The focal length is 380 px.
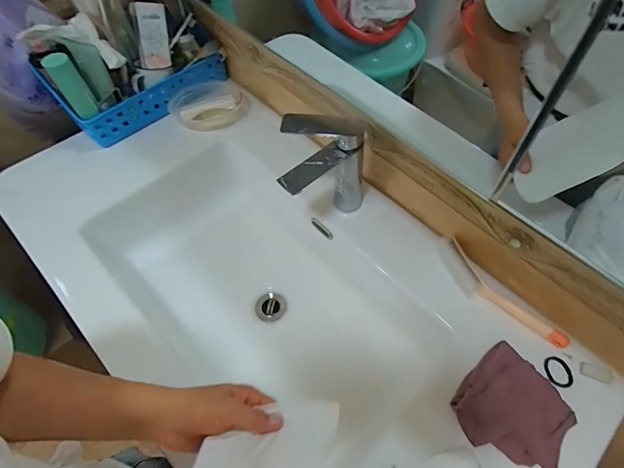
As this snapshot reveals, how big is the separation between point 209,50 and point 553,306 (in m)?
0.783

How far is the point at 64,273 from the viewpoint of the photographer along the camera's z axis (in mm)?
703

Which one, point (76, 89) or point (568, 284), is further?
point (76, 89)

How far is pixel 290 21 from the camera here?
4.110 feet

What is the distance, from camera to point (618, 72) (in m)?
0.491

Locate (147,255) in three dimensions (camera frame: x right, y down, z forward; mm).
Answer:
(-313, 40, 770)

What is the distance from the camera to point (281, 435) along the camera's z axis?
378 millimetres

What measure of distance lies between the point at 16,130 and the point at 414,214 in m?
0.818

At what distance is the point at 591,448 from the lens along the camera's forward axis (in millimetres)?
460

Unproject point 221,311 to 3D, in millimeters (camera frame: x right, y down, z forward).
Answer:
(-173, 150, 764)

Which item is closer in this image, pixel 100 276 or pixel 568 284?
pixel 568 284

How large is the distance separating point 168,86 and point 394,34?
680mm

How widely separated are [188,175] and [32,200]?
10.08 inches

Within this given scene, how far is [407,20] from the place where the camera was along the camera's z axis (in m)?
1.106

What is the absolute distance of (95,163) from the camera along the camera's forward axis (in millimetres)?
753

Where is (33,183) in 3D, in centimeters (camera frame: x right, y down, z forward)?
(-48.3, -8.9, 71.8)

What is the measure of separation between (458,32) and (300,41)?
92.3cm

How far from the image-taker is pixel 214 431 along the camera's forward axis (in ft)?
1.226

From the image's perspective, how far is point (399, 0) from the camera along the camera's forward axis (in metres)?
1.070

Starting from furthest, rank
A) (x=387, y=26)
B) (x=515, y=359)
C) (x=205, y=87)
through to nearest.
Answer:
1. (x=387, y=26)
2. (x=205, y=87)
3. (x=515, y=359)

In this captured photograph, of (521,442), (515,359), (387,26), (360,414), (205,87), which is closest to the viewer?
(521,442)

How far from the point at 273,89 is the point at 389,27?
20.20 inches

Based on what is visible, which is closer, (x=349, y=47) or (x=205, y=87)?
(x=205, y=87)
